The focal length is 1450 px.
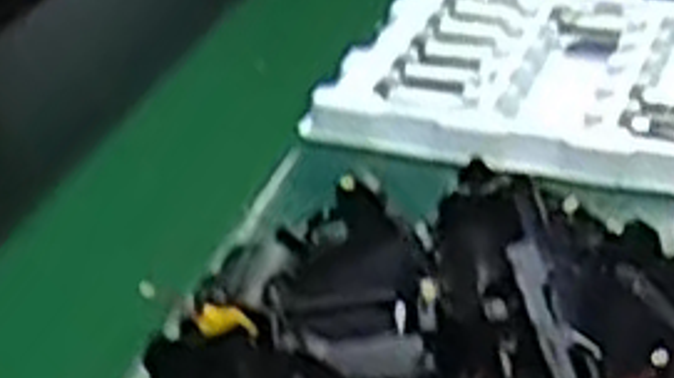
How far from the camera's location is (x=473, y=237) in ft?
2.287

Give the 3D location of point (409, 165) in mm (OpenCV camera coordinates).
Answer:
(42, -14, 850)

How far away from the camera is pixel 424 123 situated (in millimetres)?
873

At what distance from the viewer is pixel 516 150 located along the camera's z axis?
0.854 meters

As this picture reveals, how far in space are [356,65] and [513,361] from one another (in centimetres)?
35.5

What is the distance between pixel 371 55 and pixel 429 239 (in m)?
0.291

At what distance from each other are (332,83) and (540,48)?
159 millimetres

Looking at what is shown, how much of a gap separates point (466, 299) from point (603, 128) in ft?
0.816

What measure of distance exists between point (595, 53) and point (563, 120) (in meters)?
0.124

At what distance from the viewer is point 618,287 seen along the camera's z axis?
1.994 ft

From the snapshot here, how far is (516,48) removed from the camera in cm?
97.8

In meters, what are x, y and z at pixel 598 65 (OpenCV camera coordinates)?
(0.175, -0.082, 0.969)

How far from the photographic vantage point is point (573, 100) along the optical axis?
0.913 m

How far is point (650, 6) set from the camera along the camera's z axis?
1.029 meters

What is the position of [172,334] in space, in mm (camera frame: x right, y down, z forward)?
(-75, 67, 674)

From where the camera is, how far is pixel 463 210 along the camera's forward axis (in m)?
0.694

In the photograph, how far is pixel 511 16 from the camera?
1031mm
